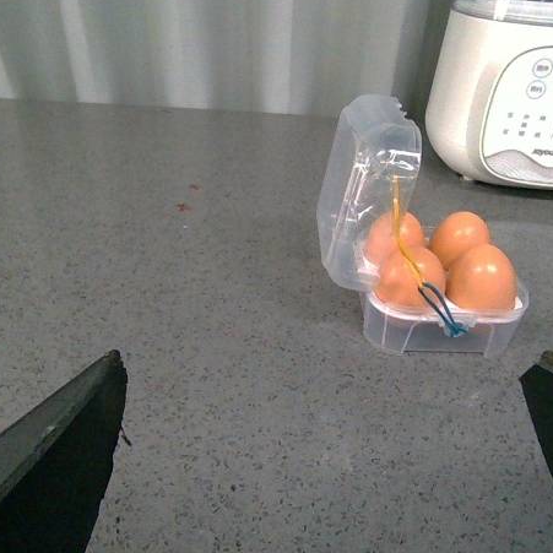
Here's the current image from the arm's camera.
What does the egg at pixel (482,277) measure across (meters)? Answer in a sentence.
The physical width of the egg at pixel (482,277) comes out to 0.039 meters.
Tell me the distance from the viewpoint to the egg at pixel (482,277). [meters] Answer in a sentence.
From the lens, the egg at pixel (482,277) is about 0.292 meters away.
